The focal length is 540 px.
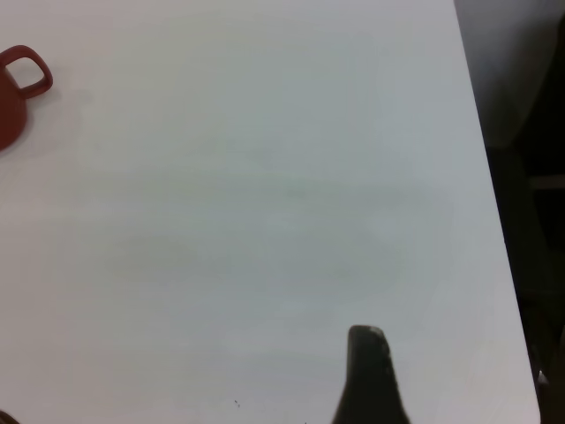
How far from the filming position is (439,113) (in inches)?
23.83

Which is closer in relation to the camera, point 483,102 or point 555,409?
point 555,409

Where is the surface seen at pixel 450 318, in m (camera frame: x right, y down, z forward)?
(0.156, 0.092, 0.487)

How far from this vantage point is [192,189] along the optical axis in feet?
1.77

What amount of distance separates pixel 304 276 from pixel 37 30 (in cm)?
43.0

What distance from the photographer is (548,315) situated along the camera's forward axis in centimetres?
69.8

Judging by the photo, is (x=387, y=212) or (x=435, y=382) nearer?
(x=435, y=382)

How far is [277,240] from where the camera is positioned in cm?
51.6

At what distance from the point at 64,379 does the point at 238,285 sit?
0.534 feet

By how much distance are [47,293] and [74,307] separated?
0.095ft

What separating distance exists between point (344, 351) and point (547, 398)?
340 millimetres

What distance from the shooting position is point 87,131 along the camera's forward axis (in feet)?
1.86

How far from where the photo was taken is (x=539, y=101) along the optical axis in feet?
2.60

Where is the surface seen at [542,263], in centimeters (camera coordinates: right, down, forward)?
(34.5, 6.1, 70.6)

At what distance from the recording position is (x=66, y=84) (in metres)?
0.60

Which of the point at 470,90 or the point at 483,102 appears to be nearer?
the point at 470,90

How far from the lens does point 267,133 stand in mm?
578

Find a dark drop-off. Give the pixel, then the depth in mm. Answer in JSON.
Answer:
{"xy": [520, 177], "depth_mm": 776}
